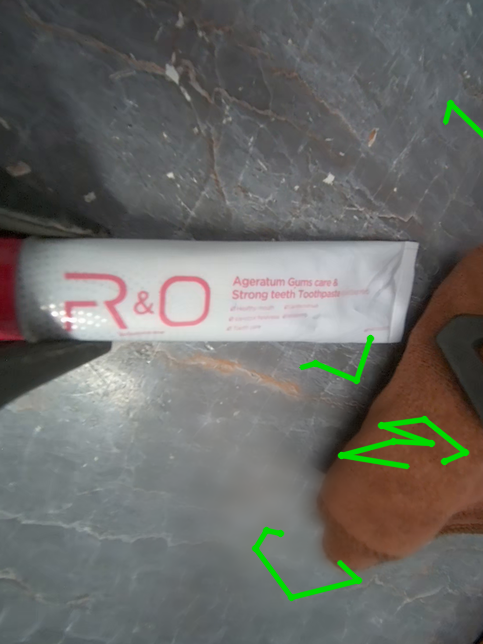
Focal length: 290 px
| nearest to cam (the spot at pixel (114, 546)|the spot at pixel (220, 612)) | the spot at pixel (114, 546) |
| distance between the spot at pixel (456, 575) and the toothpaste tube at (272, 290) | 28 centimetres |
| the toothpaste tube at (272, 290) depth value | 10 centimetres |
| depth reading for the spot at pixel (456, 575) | 24 centimetres |
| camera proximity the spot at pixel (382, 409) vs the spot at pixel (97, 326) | the spot at pixel (97, 326) |
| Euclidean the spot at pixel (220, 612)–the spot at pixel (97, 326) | 18 centimetres |
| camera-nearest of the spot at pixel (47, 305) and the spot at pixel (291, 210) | the spot at pixel (47, 305) |
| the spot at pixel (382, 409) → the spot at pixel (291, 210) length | 9 centimetres |
